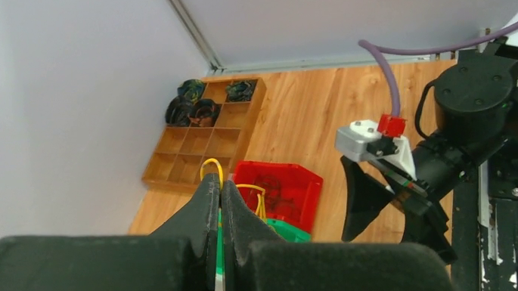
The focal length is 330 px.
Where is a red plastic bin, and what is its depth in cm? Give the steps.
Pixel: (290, 182)
Edge pixels: (234, 173), (317, 204)
Size in the image = √((317 - 234)² + (204 - 173)²) = 89 px
Physical size ≈ 18.4 cm
Depth = focal length × physical size / size in the image = 330 × 18.4 / 89 = 68.2 cm
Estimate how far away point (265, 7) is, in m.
0.872
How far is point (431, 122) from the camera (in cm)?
66.3
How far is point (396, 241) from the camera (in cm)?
57.1
